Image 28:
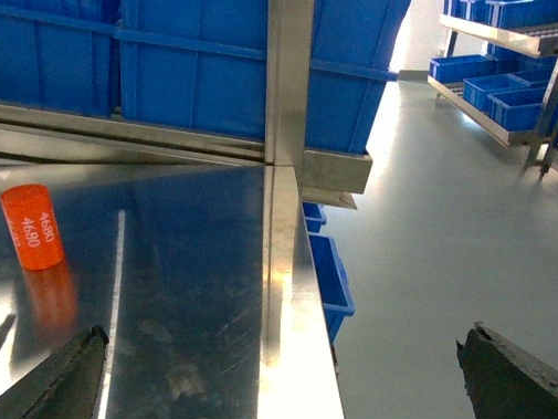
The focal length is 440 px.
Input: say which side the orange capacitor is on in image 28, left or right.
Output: Left
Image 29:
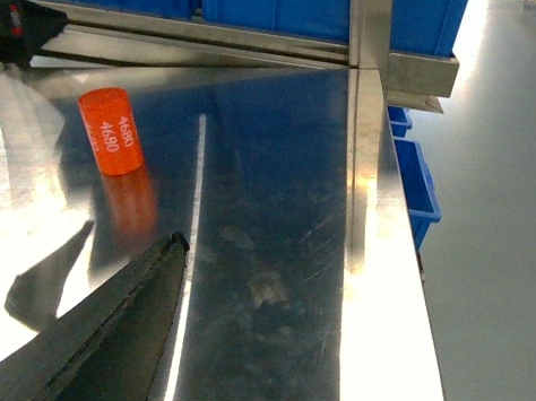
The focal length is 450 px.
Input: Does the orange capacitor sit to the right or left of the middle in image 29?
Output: Left
